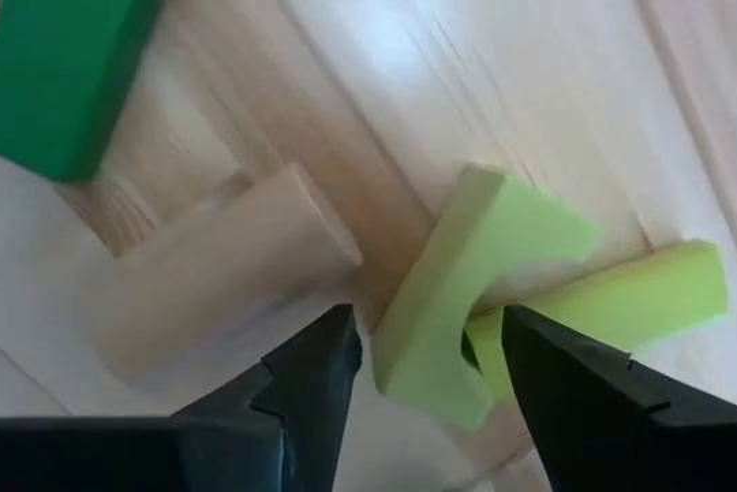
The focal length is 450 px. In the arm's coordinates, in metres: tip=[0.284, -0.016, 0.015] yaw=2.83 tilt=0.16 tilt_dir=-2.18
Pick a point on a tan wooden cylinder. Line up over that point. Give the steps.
Tan wooden cylinder: at (223, 295)
Going straight down, the gripper lands at: (439, 323)
Gap right in the picture: about -0.050 m
Gap up in the picture: about 0.008 m
Picture right, in the arm's axes = (cos(yaw), sin(yaw)) = (cos(2.83), sin(2.83)) = (-0.952, 0.307)
Picture up, in the arm's axes = (-sin(yaw), cos(yaw)) = (-0.307, -0.952)
Move = gap right * picture right + gap up * picture up = -0.050 * (-0.952, 0.307) + 0.008 * (-0.307, -0.952) = (0.045, -0.023) m
Target = tip + move = (0.284, -0.016) + (0.045, -0.023) = (0.329, -0.039) m
Length of the move = sqrt(0.045^2 + (-0.023)^2) = 0.051 m
Already lined up (within 0.02 m)? 0.051 >= 0.02, so no
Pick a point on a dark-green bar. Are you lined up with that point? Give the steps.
Dark-green bar: at (51, 75)
Going straight down, the gripper lands at: (439, 323)
Gap right in the picture: about -0.088 m
Gap up in the picture: about 0.057 m
Picture right, in the arm's axes = (cos(yaw), sin(yaw)) = (cos(2.83), sin(2.83)) = (-0.952, 0.307)
Picture up, in the arm's axes = (-sin(yaw), cos(yaw)) = (-0.307, -0.952)
Move = gap right * picture right + gap up * picture up = -0.088 * (-0.952, 0.307) + 0.057 * (-0.307, -0.952) = (0.066, -0.081) m
Target = tip + move = (0.284, -0.016) + (0.066, -0.081) = (0.350, -0.097) m
Length of the move = sqrt(0.066^2 + (-0.081)^2) = 0.104 m
Lined up (within 0.02 m)? 0.104 >= 0.02, so no
